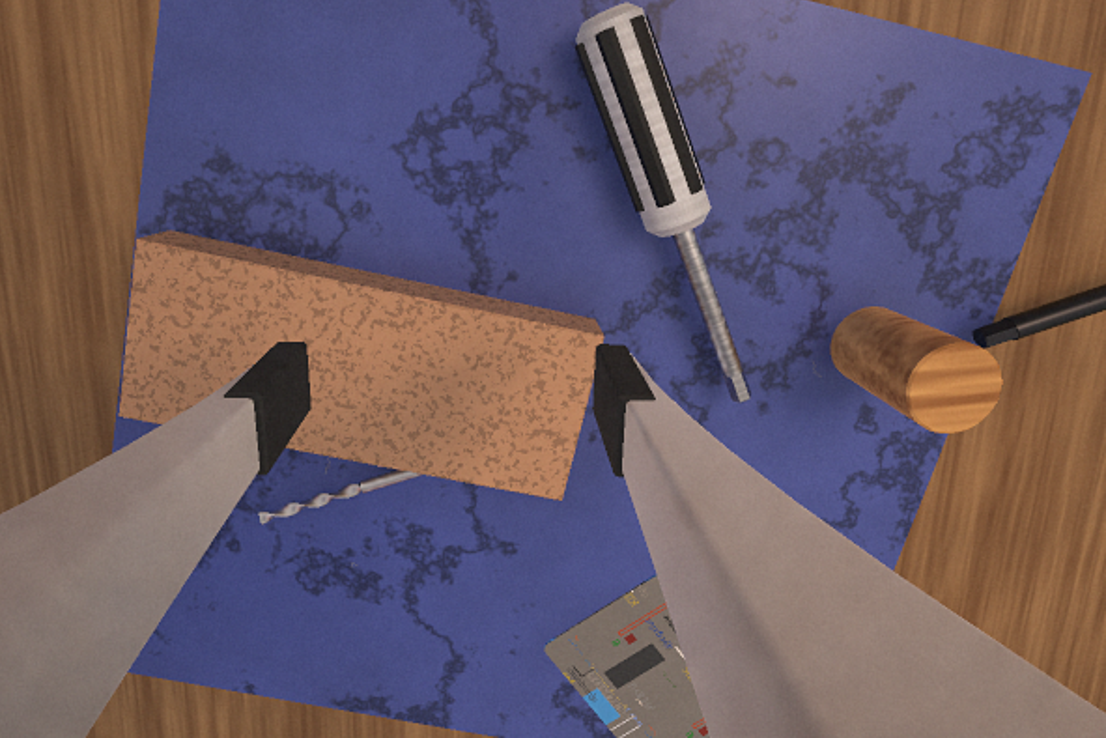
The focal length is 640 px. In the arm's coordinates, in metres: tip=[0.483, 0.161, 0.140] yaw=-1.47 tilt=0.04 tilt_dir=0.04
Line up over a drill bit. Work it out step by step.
Drill bit: pixel (340, 494)
Spot straight below the gripper: (464, 316)
Gap right in the picture ≈ -0.044 m
Gap up in the picture ≈ -0.069 m
Picture right, in the arm's axes = (cos(yaw), sin(yaw)) = (cos(-1.47), sin(-1.47)) = (0.101, -0.995)
Picture up, in the arm's axes = (-sin(yaw), cos(yaw)) = (0.995, 0.101)
Move = gap right × picture right + gap up × picture up = -0.044 × (0.101, -0.995) + (-0.069) × (0.995, 0.101) = (-0.073, 0.037) m
New position = tip + move = (0.483, 0.161) + (-0.073, 0.037) = (0.410, 0.198) m
Distance to move = √((-0.073)² + 0.037²) = 0.082 m
Lined up to begin with (within 0.02 m)? 0.082 ≥ 0.02, so no
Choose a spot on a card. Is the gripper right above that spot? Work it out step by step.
Card: pixel (632, 667)
Spot straight below the gripper: (464, 316)
Gap right in the picture ≈ 0.062 m
Gap up in the picture ≈ -0.143 m
Picture right, in the arm's axes = (cos(yaw), sin(yaw)) = (cos(-1.47), sin(-1.47)) = (0.101, -0.995)
Picture up, in the arm's axes = (-sin(yaw), cos(yaw)) = (0.995, 0.101)
Move = gap right × picture right + gap up × picture up = 0.062 × (0.101, -0.995) + (-0.143) × (0.995, 0.101) = (-0.136, -0.076) m
New position = tip + move = (0.483, 0.161) + (-0.136, -0.076) = (0.347, 0.085) m
Distance to move = √((-0.136)² + (-0.076)²) = 0.156 m
Lined up (within 0.02 m)? 0.156 ≥ 0.02, so no
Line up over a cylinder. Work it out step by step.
Cylinder: pixel (918, 369)
Spot straight below the gripper: (464, 316)
Gap right in the picture ≈ 0.125 m
Gap up in the picture ≈ -0.008 m
Picture right, in the arm's axes = (cos(yaw), sin(yaw)) = (cos(-1.47), sin(-1.47)) = (0.101, -0.995)
Picture up, in the arm's axes = (-sin(yaw), cos(yaw)) = (0.995, 0.101)
Move = gap right × picture right + gap up × picture up = 0.125 × (0.101, -0.995) + (-0.008) × (0.995, 0.101) = (0.005, -0.125) m
New position = tip + move = (0.483, 0.161) + (0.005, -0.125) = (0.488, 0.036) m
Distance to move = √(0.005² + (-0.125)²) = 0.125 m
Lined up to begin with (within 0.02 m)? 0.125 ≥ 0.02, so no
